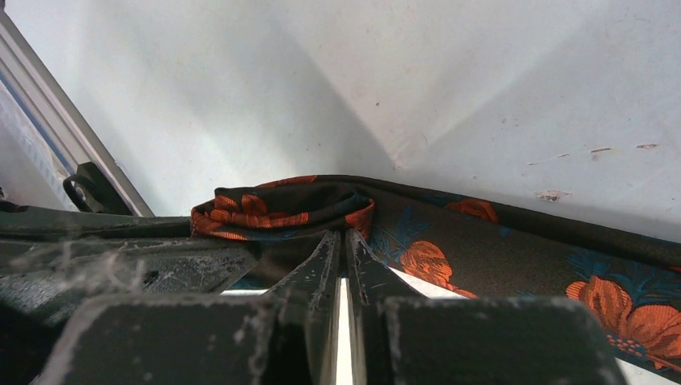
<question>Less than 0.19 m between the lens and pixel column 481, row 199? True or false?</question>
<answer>True.</answer>
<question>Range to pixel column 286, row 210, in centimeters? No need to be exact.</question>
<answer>The depth is 14 cm.</answer>
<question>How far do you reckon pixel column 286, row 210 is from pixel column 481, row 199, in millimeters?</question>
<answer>Around 79 mm, point to point.</answer>
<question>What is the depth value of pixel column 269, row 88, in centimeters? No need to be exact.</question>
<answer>Depth: 17 cm.</answer>
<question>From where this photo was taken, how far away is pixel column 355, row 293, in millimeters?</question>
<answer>The camera is 81 mm from pixel column 355, row 293.</answer>
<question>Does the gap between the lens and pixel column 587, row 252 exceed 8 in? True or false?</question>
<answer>False.</answer>
